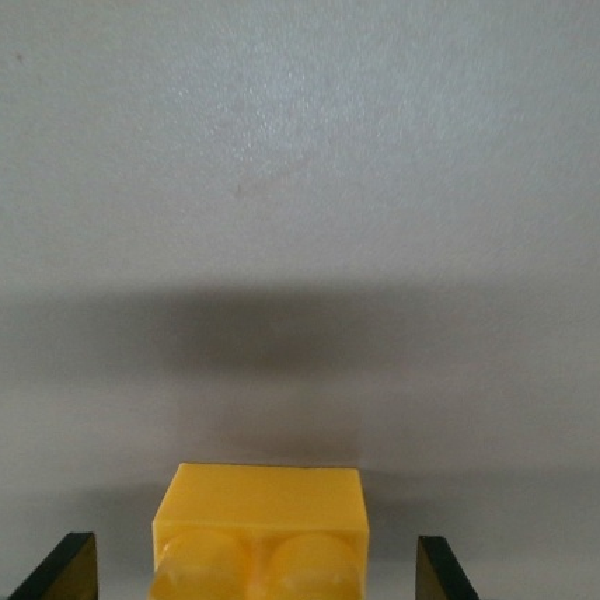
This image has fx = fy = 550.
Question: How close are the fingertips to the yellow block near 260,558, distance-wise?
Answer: Around 1.3 cm to the yellow block near 260,558.

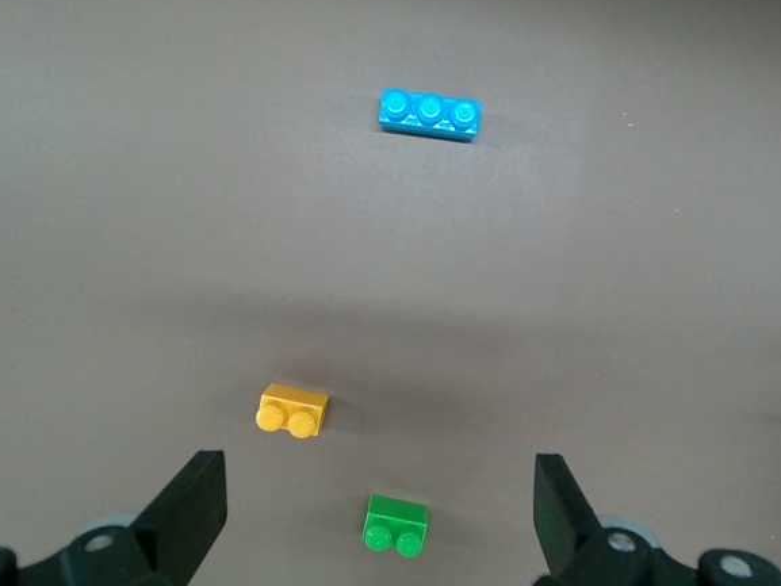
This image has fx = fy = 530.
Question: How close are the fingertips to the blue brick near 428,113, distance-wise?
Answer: Around 37.8 cm to the blue brick near 428,113.

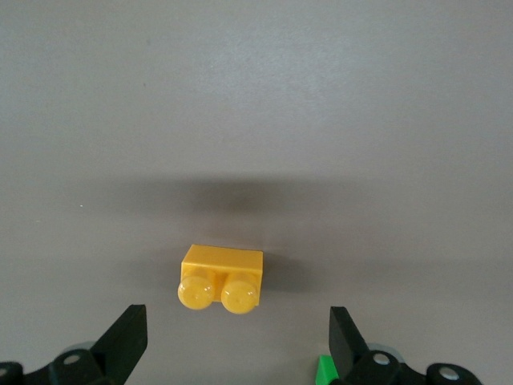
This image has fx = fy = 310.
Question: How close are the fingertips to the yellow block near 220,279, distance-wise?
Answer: Around 7.2 cm to the yellow block near 220,279.

